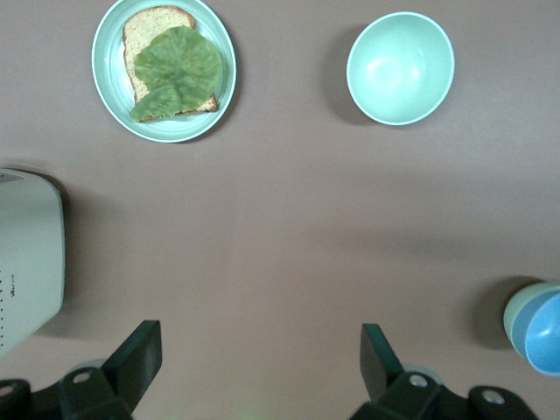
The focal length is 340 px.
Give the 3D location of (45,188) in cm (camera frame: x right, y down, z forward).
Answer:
(-35.1, -3.7, 49.9)

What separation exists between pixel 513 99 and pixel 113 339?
2.462 ft

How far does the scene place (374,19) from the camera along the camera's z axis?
1.527 feet

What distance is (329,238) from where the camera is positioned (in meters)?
0.54

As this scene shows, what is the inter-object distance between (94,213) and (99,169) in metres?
0.07

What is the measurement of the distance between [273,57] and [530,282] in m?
0.54

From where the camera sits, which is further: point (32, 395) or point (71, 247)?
point (71, 247)

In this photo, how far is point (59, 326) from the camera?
0.59 meters

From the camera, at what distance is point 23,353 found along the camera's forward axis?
0.61m

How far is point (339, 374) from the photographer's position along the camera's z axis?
600 mm

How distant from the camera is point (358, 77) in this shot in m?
0.46

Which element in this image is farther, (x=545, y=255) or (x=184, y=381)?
(x=184, y=381)

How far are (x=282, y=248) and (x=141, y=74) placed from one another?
324 mm

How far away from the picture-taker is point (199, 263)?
21.96 inches

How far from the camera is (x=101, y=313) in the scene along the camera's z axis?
1.921ft

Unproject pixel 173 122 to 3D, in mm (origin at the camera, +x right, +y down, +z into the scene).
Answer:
(-161, -134, 500)

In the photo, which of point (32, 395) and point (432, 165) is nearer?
point (32, 395)

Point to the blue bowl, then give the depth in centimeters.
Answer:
(544, 332), 55.4 centimeters
